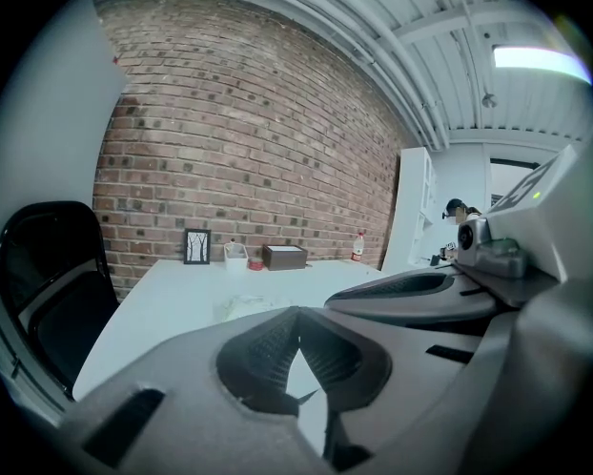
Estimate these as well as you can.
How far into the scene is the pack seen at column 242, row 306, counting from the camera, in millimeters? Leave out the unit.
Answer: 277
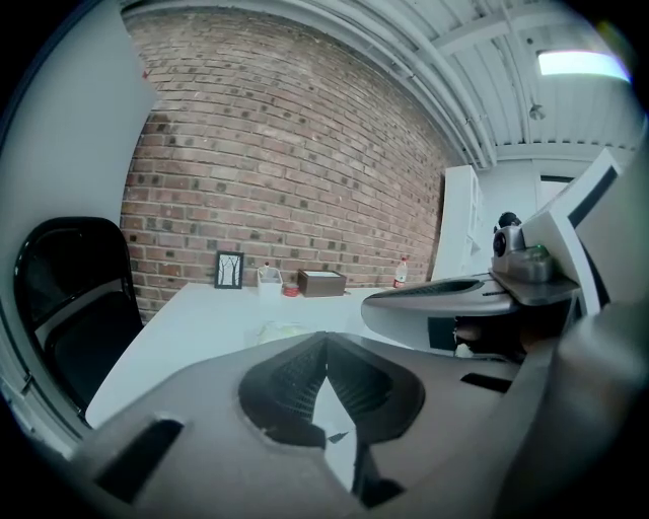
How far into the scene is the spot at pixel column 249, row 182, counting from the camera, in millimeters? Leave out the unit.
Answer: 567
